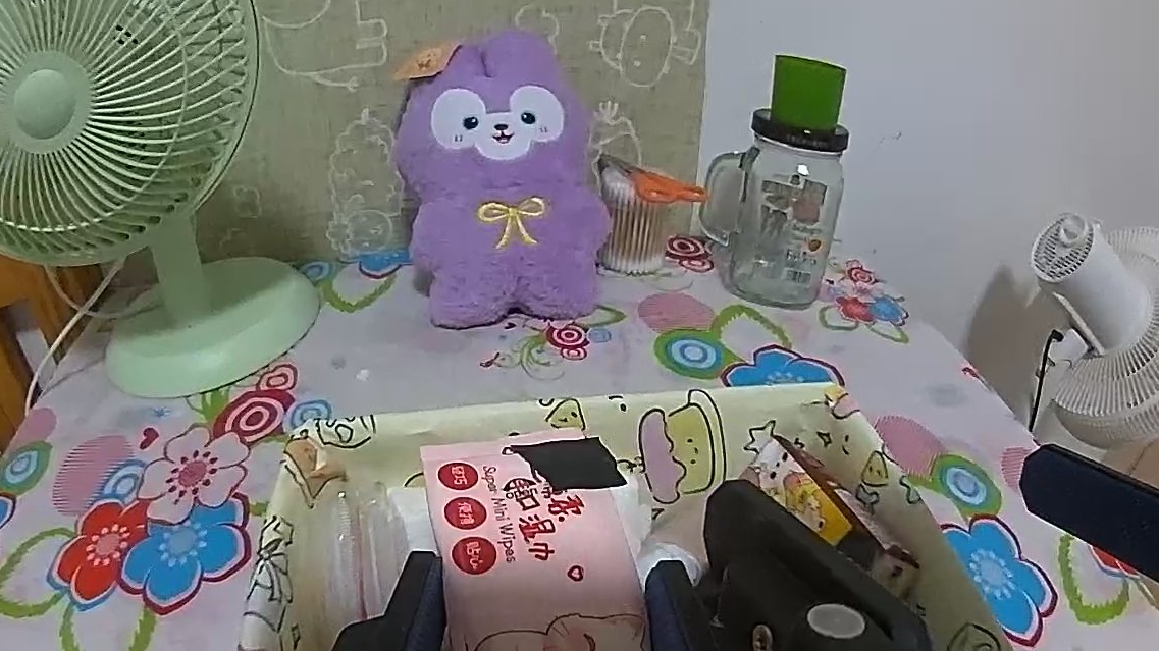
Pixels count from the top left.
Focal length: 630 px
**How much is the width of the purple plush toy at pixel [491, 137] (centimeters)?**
11.6 cm wide.

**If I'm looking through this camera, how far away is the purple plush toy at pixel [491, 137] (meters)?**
Roughly 0.392 m.

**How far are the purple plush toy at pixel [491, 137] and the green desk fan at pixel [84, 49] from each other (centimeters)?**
Best guess: 26.5 cm.

